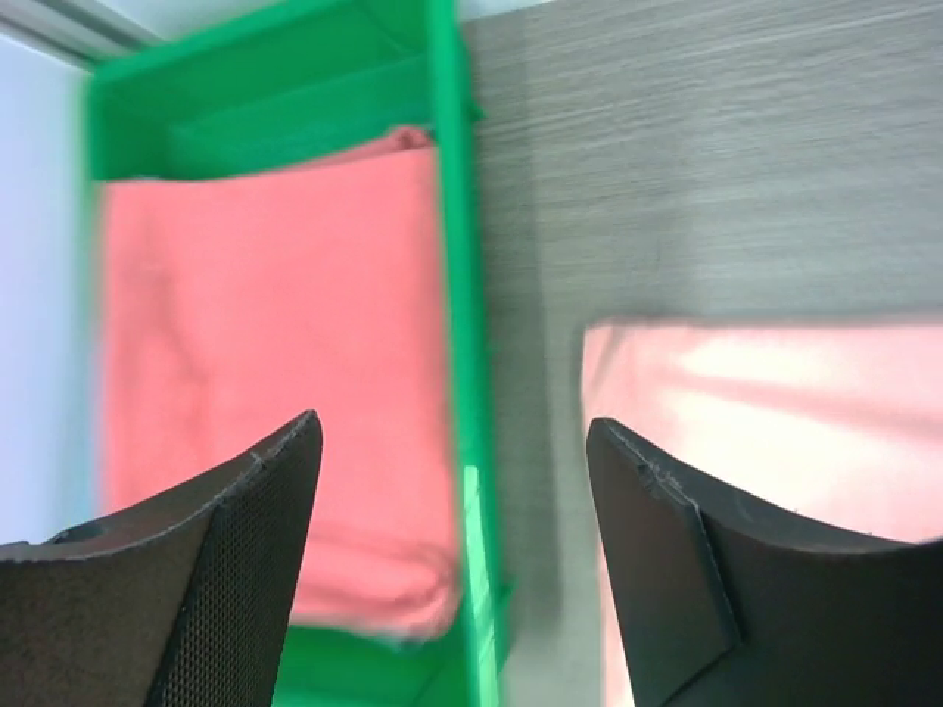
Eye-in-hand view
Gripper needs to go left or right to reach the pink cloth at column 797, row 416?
Right
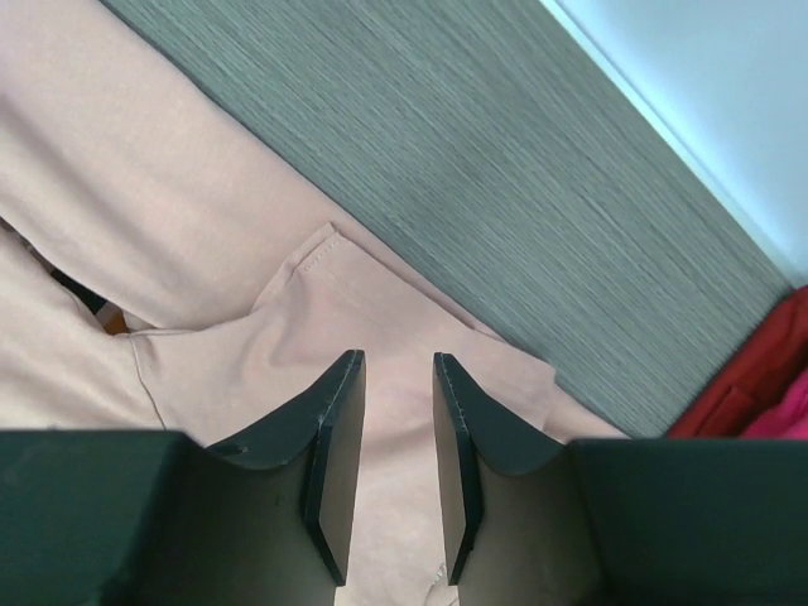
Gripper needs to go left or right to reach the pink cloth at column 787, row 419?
Right
